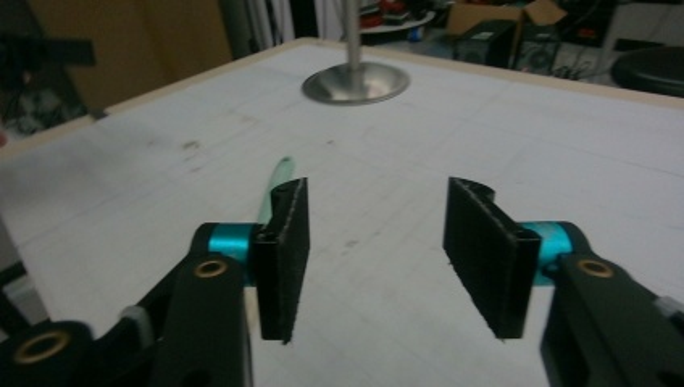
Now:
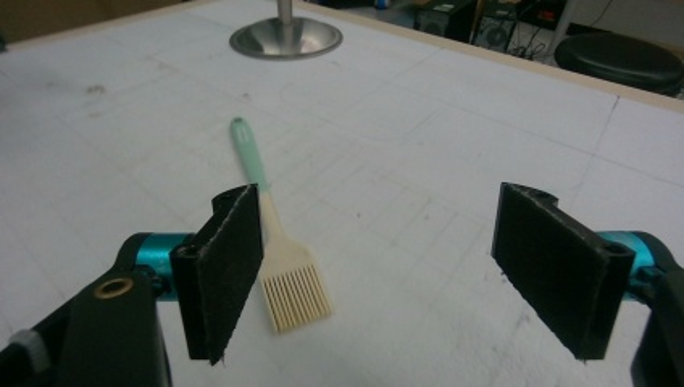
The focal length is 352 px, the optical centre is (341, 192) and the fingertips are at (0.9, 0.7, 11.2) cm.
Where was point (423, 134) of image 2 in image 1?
[520, 173]
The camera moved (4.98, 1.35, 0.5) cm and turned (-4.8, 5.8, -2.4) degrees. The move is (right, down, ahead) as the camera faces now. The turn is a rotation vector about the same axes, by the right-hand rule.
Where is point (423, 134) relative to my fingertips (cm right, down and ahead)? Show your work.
Same point in image 1: (520, 173)
Lens distortion: small
With the camera's turn undone = (520, 173) rotated by (4.8, -5.8, 2.4) degrees = (479, 151)
Shift in x = 479 - 423 = 56 px
Pixels from centre = 479 - 341 = 138 px
Depth = (focal length · move right - pixels from centre · move ahead) / shift = (352 · 4.98 - 138 · 0.5) / 56 = (1752.96 - 69) / 56 = 1683.96 / 56 = 30.1 cm
Right of the camera = (x - centre x) · depth / focal length = (423 - 341) · 30.1 / 352 = 7.0 cm
Down from the camera = (y - centre y) · depth / focal length = (134 - 192) · 30.1 / 352 = -5.0 cm
From the fingertips = (right, down, depth) - fingertips = (7.0, -5.0, 30.1) - (0.9, 0.7, 11.2) = (6.1, -5.7, 18.9) cm
Between the fingers? no
